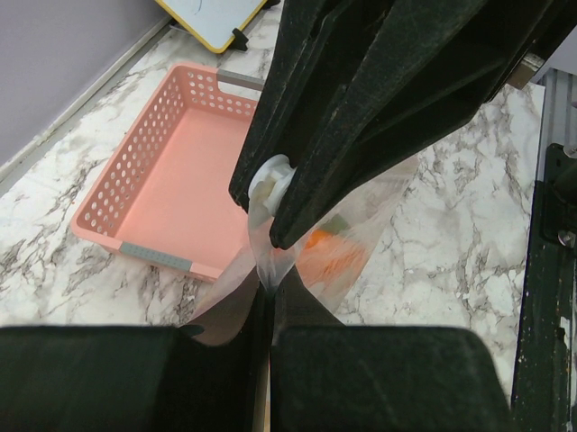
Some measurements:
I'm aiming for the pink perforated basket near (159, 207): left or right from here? I'd say left.
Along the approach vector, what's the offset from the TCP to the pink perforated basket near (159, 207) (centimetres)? 24.8 centimetres.
